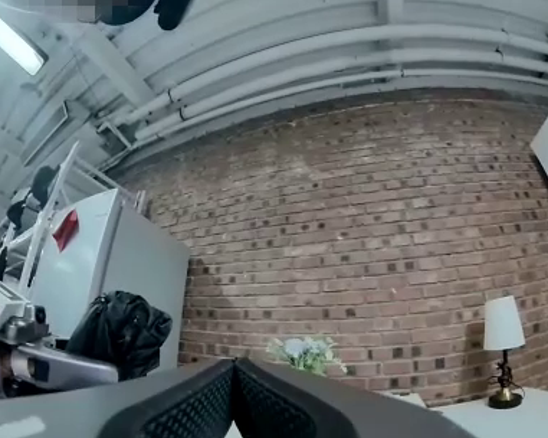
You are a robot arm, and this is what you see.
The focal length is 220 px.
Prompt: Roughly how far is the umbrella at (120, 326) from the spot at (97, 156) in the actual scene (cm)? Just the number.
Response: 238.8

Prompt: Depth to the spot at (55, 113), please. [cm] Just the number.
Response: 131.9

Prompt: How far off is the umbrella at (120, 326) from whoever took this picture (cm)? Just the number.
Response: 14.7

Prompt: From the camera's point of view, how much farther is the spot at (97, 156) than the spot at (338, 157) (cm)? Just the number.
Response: 50.5

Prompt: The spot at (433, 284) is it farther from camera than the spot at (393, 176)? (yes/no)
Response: No

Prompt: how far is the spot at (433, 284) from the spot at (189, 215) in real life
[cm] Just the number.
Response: 136.7

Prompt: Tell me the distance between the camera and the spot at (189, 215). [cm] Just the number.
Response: 133.6

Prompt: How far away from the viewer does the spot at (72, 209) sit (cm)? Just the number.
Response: 69.3

